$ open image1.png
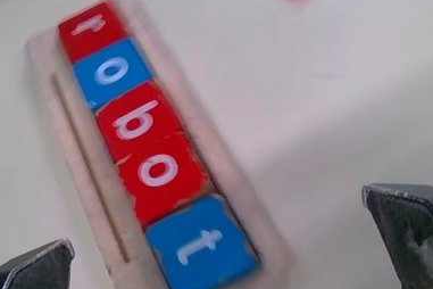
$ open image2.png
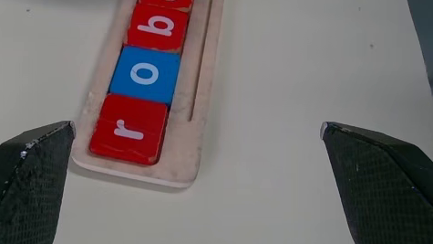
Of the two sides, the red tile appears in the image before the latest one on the left.
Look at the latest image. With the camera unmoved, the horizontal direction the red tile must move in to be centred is right.
